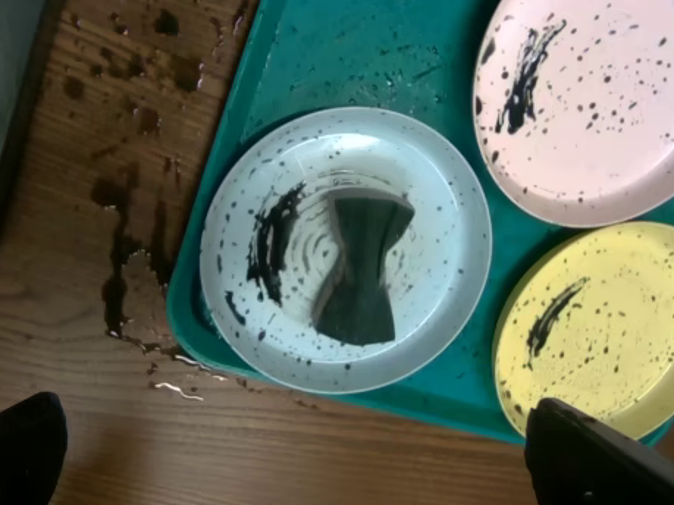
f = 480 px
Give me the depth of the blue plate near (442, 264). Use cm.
It's about 33.4 cm away.
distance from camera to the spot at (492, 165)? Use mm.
About 317 mm.
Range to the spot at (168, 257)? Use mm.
293 mm, roughly.
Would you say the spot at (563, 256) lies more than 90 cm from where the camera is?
nope
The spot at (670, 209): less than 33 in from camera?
yep
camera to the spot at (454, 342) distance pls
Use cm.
About 35.7 cm.
